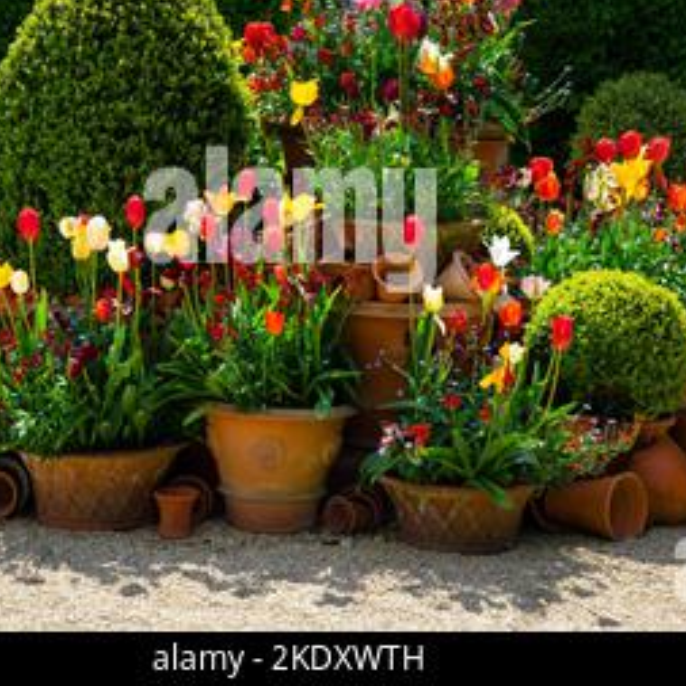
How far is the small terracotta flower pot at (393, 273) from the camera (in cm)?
659.8
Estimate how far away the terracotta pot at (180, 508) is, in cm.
641.4
